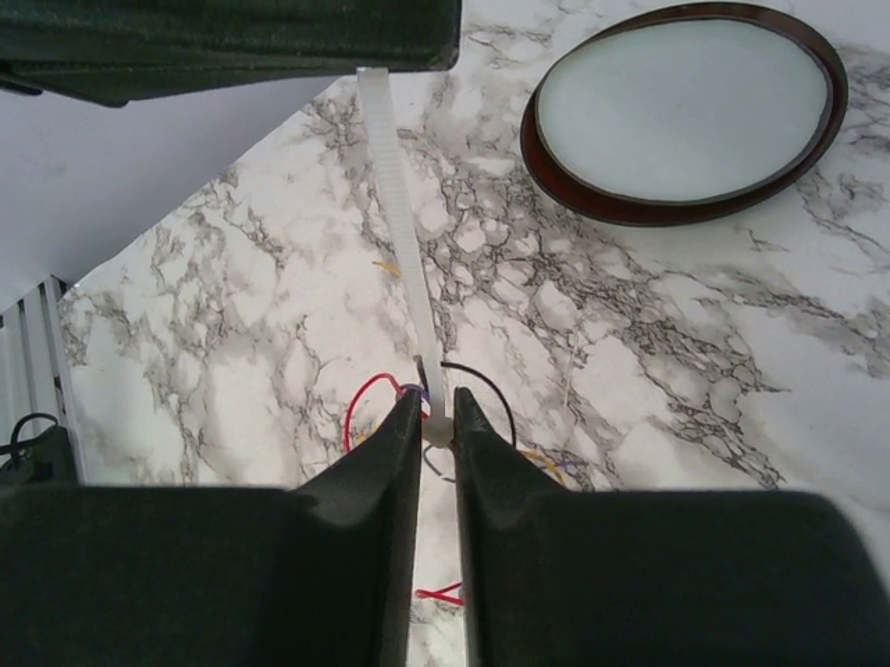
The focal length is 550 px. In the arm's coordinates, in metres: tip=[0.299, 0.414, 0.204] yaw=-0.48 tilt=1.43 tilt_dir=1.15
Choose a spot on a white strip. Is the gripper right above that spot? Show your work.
White strip: at (376, 77)
Where the gripper would land: (561, 532)
Offset right in the picture ~ 0.028 m (measured parallel to the ground, though from here the point appears left of the landing spot)
Offset up in the picture ~ 0.011 m
Picture right, in the arm's axes = (cos(yaw), sin(yaw)) = (cos(-0.48), sin(-0.48)) = (0.887, -0.462)
Picture up, in the arm's axes = (-sin(yaw), cos(yaw)) = (0.462, 0.887)
Move = offset right * picture right + offset up * picture up = 0.028 * (0.887, -0.462) + 0.011 * (0.462, 0.887) = (0.030, -0.003) m
Target = tip + move = (0.299, 0.414) + (0.030, -0.003) = (0.329, 0.411) m
Length of the move = sqrt(0.030**2 + (-0.003)**2) = 0.030 m
Lined up (within 0.02 m)? 0.030 >= 0.02, so no
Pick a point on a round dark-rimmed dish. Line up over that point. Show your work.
Round dark-rimmed dish: at (601, 204)
Where the gripper would land: (561, 532)
Offset right in the picture ~ 0.053 m
Offset up in the picture ~ 0.193 m
Picture right, in the arm's axes = (cos(yaw), sin(yaw)) = (cos(-0.48), sin(-0.48)) = (0.887, -0.462)
Picture up, in the arm's axes = (-sin(yaw), cos(yaw)) = (0.462, 0.887)
Move = offset right * picture right + offset up * picture up = 0.053 * (0.887, -0.462) + 0.193 * (0.462, 0.887) = (0.136, 0.147) m
Target = tip + move = (0.299, 0.414) + (0.136, 0.147) = (0.435, 0.561) m
Length of the move = sqrt(0.136**2 + 0.147**2) = 0.200 m
Already lined up (within 0.02 m)? 0.200 >= 0.02, so no
